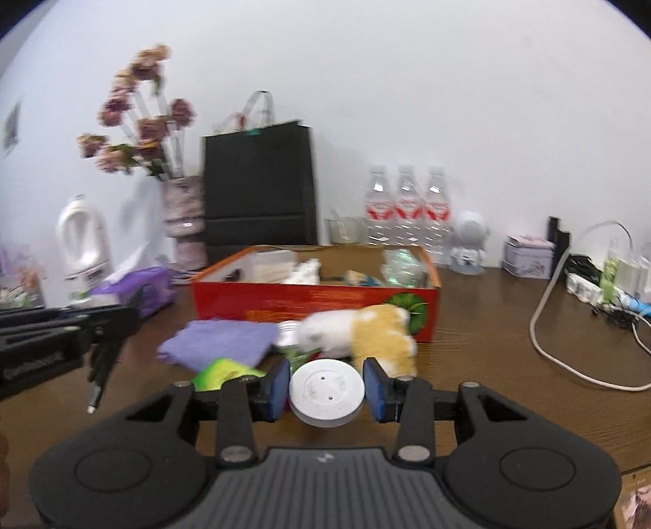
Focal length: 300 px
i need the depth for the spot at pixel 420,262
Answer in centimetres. 49.1 centimetres
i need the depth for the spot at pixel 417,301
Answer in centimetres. 33.1 centimetres
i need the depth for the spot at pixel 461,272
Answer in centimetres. 60.0 centimetres
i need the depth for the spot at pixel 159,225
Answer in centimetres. 82.7 centimetres
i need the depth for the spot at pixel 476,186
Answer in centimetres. 59.1 centimetres
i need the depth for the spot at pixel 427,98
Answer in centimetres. 54.6 centimetres
